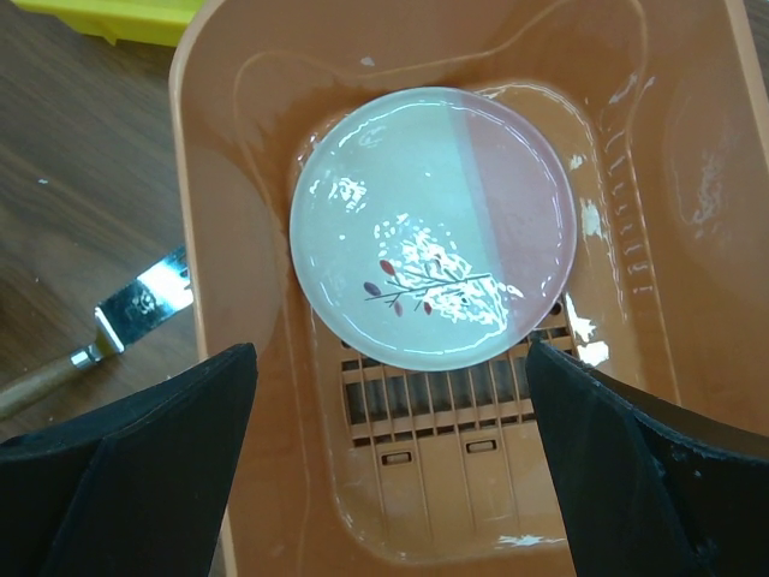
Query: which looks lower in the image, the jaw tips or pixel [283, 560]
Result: pixel [283, 560]
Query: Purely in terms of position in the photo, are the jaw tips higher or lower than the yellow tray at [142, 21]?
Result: lower
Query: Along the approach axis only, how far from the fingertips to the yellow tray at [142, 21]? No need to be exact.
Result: 308 millimetres
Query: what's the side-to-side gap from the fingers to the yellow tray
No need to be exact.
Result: left 192 millimetres
